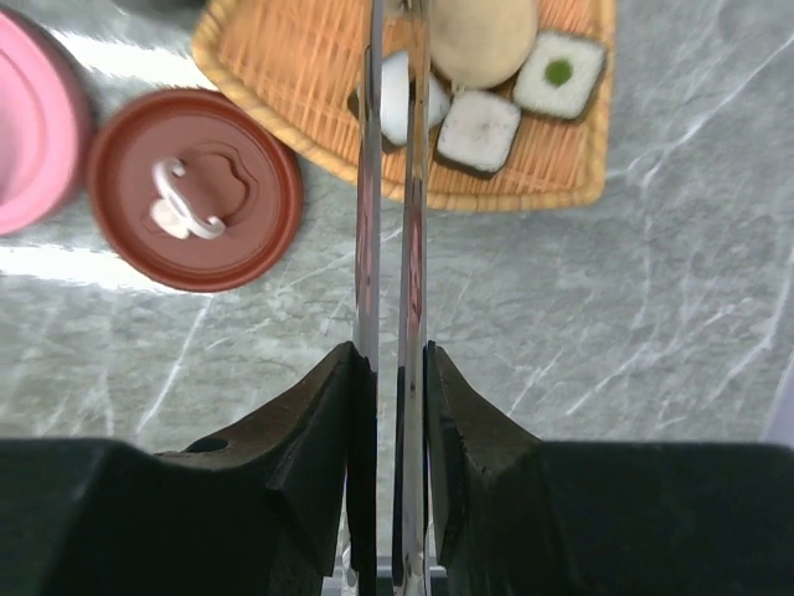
Input: Hey, how wide's the white sushi roll at (558, 80)? (in centimeters) Just the number.
Output: 3.9
